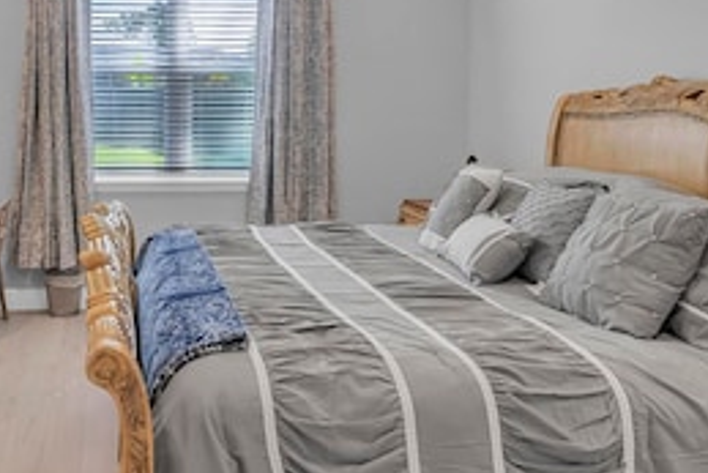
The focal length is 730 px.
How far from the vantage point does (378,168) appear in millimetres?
5062

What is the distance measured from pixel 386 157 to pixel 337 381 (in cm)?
336

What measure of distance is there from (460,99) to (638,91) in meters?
1.76

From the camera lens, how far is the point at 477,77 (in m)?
5.00

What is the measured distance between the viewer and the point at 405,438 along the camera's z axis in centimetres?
183

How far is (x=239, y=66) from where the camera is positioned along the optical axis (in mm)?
4758

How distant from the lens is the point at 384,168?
5.08 meters

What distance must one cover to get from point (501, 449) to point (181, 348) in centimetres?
75

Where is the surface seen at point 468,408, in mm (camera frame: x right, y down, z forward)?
(227, 371, 1889)

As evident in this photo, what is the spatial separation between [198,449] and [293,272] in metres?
1.11

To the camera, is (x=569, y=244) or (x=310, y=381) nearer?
(x=310, y=381)

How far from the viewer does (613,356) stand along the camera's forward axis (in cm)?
214

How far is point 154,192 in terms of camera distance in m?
4.69

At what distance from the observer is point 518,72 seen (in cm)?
454

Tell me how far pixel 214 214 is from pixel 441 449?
10.6 feet

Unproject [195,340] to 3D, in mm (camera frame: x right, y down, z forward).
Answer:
(-406, 257, 1870)

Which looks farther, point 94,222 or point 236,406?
point 94,222

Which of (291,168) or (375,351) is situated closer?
(375,351)

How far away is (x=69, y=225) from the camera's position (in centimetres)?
436

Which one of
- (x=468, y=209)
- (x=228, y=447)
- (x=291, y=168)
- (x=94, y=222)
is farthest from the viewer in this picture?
(x=291, y=168)

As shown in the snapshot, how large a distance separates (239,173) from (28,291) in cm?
159

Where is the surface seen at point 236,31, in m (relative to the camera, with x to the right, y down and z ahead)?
(-0.77, -1.35, 4.69)

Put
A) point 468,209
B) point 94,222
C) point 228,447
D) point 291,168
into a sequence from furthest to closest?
1. point 291,168
2. point 468,209
3. point 94,222
4. point 228,447
